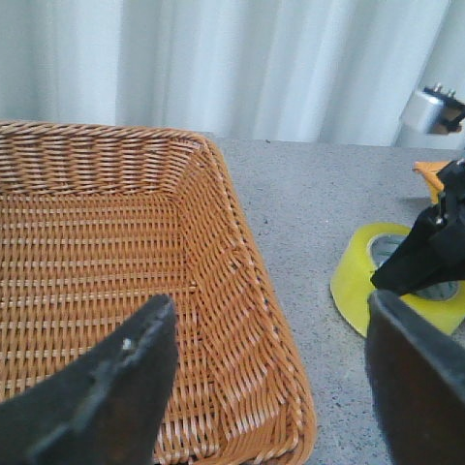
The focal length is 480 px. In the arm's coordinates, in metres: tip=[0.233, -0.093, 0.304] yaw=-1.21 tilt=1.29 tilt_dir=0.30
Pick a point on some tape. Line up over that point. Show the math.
Tape: at (351, 284)
Spot straight below the gripper: below the picture
Gap right in the picture ≈ 0.108 m
Gap up in the picture ≈ 0.202 m
Picture right, in the arm's axes = (cos(yaw), sin(yaw)) = (cos(-1.21), sin(-1.21)) = (0.353, -0.936)
Picture up, in the arm's axes = (-sin(yaw), cos(yaw)) = (0.936, 0.353)
Move = gap right × picture right + gap up × picture up = 0.108 × (0.353, -0.936) + 0.202 × (0.936, 0.353) = (0.227, -0.030) m
Target = tip + move = (0.233, -0.093) + (0.227, -0.030) = (0.460, -0.123) m
Distance to move = √(0.227² + (-0.030)²) = 0.229 m
Already lined up (within 0.02 m)? 0.229 ≥ 0.02, so no
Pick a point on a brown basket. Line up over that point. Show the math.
Brown basket: at (76, 243)
Spot straight below the gripper: below the picture
Gap right in the picture ≈ -0.114 m
Gap up in the picture ≈ 0.220 m
Picture right, in the arm's axes = (cos(yaw), sin(yaw)) = (cos(-1.21), sin(-1.21)) = (0.353, -0.936)
Picture up, in the arm's axes = (-sin(yaw), cos(yaw)) = (0.936, 0.353)
Move = gap right × picture right + gap up × picture up = -0.114 × (0.353, -0.936) + 0.220 × (0.936, 0.353) = (0.166, 0.184) m
Target = tip + move = (0.233, -0.093) + (0.166, 0.184) = (0.399, 0.091) m
Distance to move = √(0.166² + 0.184²) = 0.248 m
Already lined up (within 0.02 m)? 0.248 ≥ 0.02, so no
